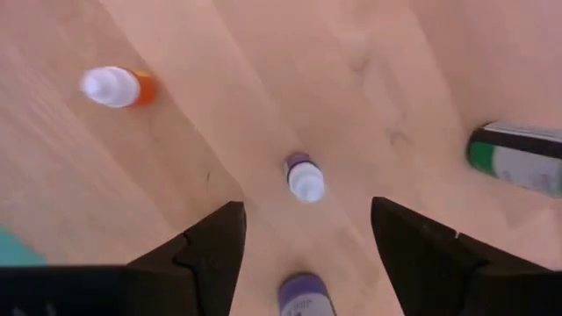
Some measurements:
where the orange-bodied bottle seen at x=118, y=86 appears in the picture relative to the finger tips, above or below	above
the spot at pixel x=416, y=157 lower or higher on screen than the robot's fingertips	higher
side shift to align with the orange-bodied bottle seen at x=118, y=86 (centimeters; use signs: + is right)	-8.2
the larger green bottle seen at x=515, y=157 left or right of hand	right
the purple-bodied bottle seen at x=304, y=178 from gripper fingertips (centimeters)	3.6
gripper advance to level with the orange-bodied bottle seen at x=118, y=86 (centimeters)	2.9
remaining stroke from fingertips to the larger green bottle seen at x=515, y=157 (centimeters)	4.1
